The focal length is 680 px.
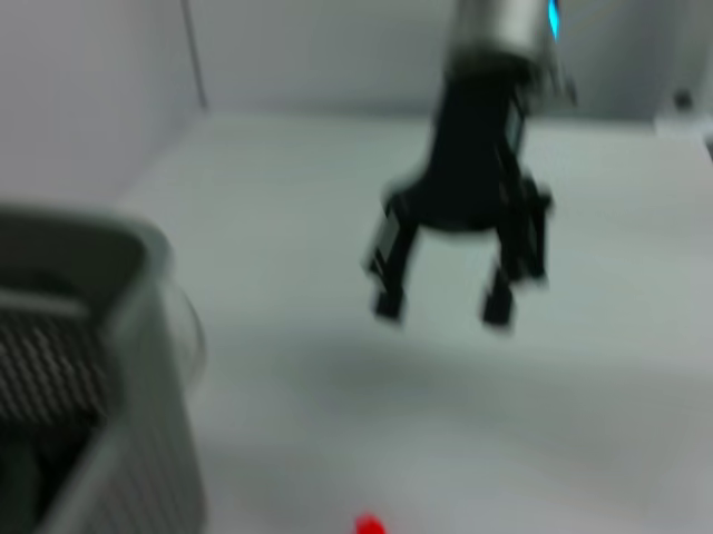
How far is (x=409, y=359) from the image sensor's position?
18.66 inches

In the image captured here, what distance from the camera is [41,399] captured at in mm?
407

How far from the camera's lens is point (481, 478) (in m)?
0.398

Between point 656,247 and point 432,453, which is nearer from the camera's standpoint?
point 432,453

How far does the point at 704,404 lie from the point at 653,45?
18.76 inches

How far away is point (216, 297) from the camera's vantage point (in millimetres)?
536

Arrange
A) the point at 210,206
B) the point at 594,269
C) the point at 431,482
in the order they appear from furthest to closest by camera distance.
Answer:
the point at 210,206
the point at 594,269
the point at 431,482

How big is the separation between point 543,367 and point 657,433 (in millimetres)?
80

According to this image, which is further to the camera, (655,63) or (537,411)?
(655,63)

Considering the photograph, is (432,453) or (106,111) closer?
(432,453)

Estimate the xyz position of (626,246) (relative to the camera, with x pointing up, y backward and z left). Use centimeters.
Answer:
(2.1, -56.3, -22.8)

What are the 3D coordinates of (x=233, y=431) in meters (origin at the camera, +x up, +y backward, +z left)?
(-0.102, -0.433, 0.073)

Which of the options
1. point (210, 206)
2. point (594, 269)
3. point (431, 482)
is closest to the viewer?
point (431, 482)

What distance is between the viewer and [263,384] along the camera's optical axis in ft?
1.518

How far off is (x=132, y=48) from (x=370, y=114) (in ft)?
0.928

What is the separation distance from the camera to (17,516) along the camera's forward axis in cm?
38.6

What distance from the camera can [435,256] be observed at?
1.851 ft

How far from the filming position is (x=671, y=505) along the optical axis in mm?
380

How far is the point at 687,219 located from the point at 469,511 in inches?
13.86

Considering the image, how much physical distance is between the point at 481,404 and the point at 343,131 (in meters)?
0.401

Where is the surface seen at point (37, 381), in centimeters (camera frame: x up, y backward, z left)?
(-6.3, -39.5, 18.0)

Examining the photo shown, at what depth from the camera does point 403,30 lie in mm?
757

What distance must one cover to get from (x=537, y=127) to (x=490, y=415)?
1.316ft
